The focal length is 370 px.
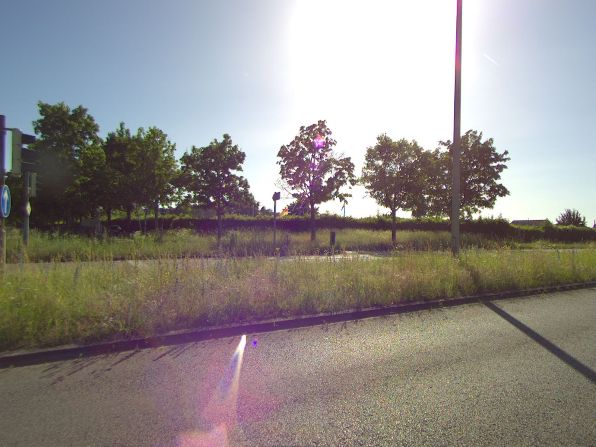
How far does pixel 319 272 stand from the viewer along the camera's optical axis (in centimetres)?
792

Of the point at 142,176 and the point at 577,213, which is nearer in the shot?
the point at 142,176

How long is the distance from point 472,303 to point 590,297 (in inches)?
127

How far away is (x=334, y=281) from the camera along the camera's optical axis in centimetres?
727

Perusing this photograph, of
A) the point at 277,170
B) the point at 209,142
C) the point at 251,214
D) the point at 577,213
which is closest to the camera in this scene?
the point at 209,142

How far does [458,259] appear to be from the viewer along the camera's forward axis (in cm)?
991

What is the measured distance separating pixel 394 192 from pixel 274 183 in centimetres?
1268

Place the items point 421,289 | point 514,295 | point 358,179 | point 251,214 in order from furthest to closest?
1. point 251,214
2. point 358,179
3. point 514,295
4. point 421,289

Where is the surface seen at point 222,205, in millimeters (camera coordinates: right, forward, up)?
(-7056, 34297, 1632)

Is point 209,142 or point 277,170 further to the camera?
point 277,170

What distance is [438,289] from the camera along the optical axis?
7.90 m

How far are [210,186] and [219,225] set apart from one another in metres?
4.45

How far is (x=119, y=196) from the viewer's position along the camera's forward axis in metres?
38.8

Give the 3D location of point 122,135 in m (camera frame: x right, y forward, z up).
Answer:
(-20.96, 43.44, 10.12)

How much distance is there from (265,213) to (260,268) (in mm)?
37107

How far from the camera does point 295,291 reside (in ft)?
22.3

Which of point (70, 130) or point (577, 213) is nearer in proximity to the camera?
point (70, 130)

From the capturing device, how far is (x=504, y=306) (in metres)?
7.17

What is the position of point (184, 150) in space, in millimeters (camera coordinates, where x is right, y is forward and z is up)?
(-9705, 31283, 5998)

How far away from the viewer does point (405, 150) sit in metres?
38.6

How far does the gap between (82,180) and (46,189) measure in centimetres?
411

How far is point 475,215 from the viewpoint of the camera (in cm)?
4819

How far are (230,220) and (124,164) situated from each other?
45.2ft
